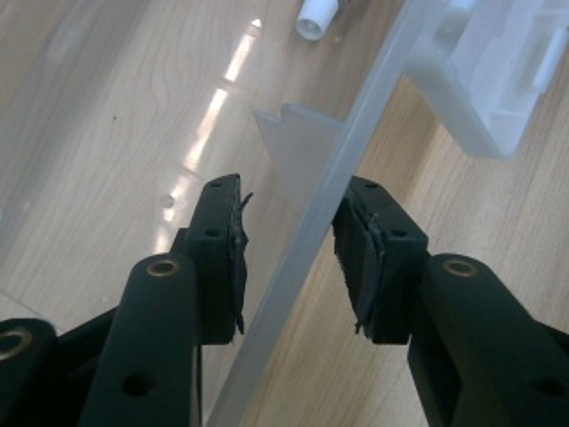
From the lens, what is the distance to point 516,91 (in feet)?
0.381

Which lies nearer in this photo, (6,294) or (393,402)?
(393,402)

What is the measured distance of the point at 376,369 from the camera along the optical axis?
15.2 centimetres

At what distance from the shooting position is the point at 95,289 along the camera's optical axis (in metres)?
0.168

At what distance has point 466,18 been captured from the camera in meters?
0.078

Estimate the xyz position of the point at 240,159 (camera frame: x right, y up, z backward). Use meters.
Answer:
(-0.020, 0.025, -0.174)

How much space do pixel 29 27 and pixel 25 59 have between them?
0.019 m

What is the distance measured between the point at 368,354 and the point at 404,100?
0.109m

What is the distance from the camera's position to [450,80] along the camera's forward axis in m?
0.089

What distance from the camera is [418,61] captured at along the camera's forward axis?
0.085 metres

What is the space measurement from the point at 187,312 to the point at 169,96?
0.481ft

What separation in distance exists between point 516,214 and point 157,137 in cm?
15.9

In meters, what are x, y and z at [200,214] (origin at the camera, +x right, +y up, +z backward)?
(-0.020, 0.000, -0.089)

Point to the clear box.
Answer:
(153,134)

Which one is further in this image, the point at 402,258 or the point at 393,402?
the point at 393,402

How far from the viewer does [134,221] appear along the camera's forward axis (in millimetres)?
173

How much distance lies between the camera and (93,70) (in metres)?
0.190
